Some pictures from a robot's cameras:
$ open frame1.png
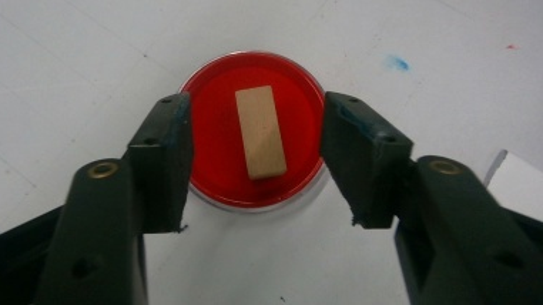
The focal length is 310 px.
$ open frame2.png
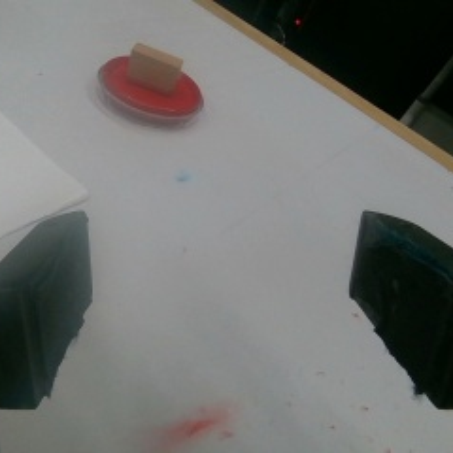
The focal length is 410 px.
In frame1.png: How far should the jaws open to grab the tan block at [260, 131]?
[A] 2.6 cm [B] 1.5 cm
[B] 1.5 cm
